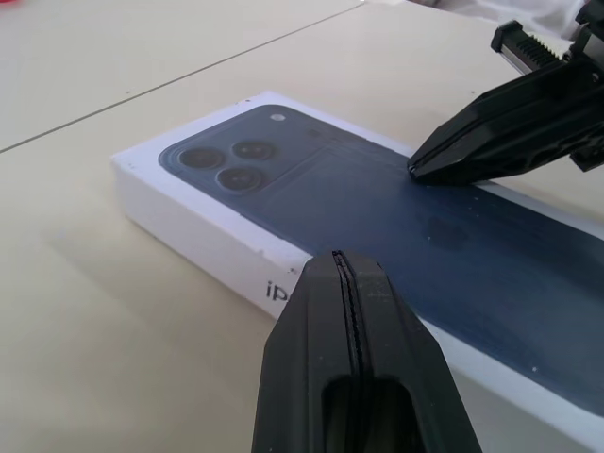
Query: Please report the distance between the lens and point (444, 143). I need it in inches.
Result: 5.9 inches.
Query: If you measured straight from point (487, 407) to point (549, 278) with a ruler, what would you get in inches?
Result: 2.0 inches.
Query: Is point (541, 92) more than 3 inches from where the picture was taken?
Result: Yep.
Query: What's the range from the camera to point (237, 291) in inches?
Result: 5.2 inches.
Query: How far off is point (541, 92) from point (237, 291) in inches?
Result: 5.2 inches.
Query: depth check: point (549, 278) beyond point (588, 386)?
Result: Yep.
